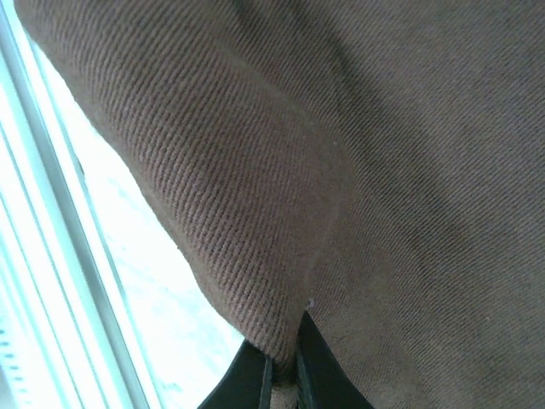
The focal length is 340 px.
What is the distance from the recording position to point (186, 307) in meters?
0.19

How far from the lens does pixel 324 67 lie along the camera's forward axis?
5.34 inches

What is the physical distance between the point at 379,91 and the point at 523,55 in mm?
49

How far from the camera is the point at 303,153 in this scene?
0.12m

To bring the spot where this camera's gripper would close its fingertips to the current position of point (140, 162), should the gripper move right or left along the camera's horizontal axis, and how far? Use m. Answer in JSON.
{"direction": "left", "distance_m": 0.039}

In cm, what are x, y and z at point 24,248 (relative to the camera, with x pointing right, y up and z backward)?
(-17.9, -3.0, -23.6)

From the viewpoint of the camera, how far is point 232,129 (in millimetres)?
93

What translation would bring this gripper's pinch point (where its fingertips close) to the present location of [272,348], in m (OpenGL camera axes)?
(-0.003, 0.001, 0.016)

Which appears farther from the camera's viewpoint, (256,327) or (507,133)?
(507,133)

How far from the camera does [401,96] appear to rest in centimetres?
12.8

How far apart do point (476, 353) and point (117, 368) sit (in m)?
0.21

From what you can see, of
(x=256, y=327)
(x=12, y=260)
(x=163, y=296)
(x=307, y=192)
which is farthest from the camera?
(x=12, y=260)

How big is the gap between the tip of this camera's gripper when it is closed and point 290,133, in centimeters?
6.4

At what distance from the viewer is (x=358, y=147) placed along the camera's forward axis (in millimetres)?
138

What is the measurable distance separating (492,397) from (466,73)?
13.5cm

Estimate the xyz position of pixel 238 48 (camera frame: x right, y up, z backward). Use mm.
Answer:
(-14, 58, -123)

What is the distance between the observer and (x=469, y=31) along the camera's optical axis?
118 millimetres

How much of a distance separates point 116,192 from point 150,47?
0.416ft

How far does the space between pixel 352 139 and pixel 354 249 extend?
0.05 m

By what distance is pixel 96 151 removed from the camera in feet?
0.63

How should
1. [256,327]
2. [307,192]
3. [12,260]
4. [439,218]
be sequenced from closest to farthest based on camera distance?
[256,327]
[307,192]
[439,218]
[12,260]

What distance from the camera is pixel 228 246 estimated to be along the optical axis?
0.286 ft

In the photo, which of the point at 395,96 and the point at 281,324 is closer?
the point at 281,324

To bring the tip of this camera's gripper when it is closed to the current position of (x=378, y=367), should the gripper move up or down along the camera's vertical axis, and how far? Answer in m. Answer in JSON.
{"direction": "down", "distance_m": 0.037}

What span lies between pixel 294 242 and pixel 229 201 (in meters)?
0.02

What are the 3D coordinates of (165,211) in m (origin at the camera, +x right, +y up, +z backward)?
(-0.031, -0.002, -0.093)

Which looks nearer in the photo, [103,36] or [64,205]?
[103,36]
